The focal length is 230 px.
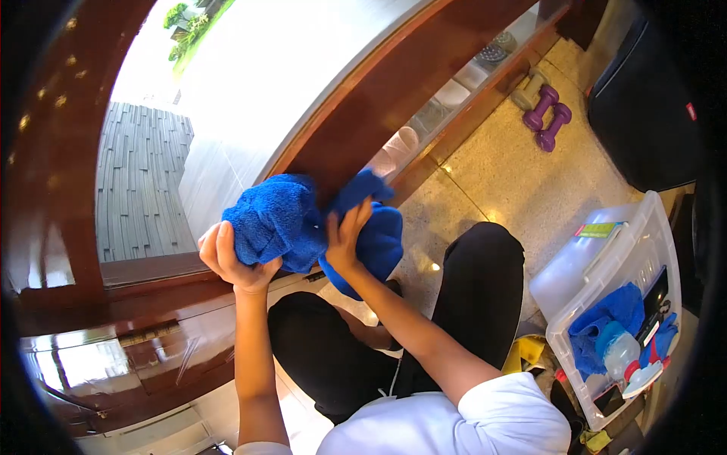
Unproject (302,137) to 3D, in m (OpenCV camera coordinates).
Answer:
(-0.053, -0.085, 0.213)

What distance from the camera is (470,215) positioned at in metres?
0.603

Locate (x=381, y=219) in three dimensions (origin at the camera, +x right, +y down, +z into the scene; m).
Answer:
(0.051, -0.010, 0.476)

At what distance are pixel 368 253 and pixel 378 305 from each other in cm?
11.5

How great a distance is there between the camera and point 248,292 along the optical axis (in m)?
0.277

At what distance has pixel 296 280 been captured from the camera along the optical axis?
515 mm

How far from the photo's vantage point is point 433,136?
46.2 cm

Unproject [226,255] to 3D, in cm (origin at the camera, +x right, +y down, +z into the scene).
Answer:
(-11.7, 2.8, 18.3)

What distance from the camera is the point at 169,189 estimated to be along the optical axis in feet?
5.023

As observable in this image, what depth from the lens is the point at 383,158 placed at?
76.0cm

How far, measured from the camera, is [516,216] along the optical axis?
53.9 cm

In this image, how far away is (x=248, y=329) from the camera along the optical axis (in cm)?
27.7

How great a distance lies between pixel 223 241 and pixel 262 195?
55 millimetres

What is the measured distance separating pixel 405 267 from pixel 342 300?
0.282 metres

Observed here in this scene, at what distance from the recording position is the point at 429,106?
0.676 m

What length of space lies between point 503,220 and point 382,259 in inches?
14.98

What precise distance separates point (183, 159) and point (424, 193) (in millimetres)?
2455

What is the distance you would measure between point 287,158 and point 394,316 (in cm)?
28.2
